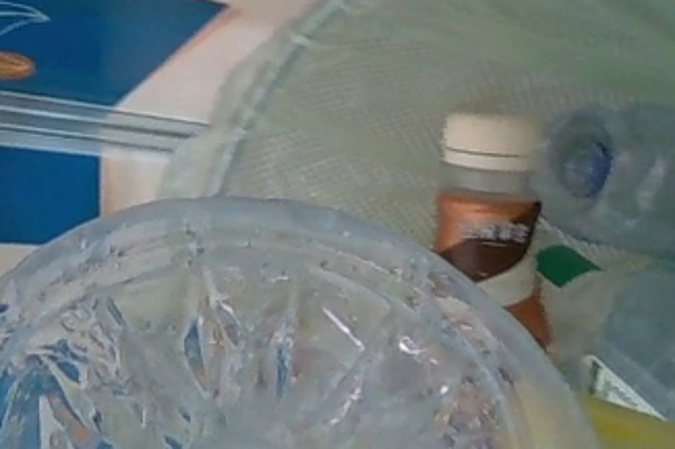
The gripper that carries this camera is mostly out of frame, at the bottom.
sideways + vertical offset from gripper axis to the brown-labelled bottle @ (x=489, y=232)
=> right 8.2 centimeters and down 7.8 centimeters
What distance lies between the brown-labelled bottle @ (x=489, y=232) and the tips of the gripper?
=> 19.7 centimeters
